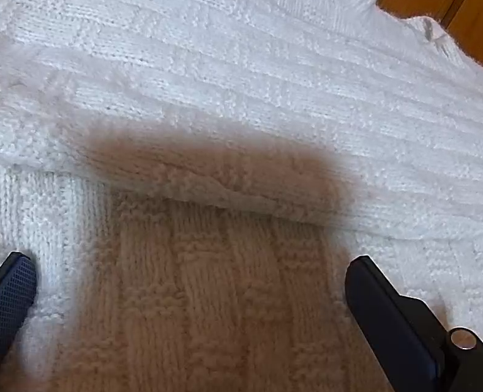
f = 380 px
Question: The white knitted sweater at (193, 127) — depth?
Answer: 12.5 cm

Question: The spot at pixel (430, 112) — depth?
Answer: 19.7 cm

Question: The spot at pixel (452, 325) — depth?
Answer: 12.2 cm

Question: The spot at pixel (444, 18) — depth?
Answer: 35.3 cm

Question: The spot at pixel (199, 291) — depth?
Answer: 10.2 cm

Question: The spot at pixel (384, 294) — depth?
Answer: 9.3 cm

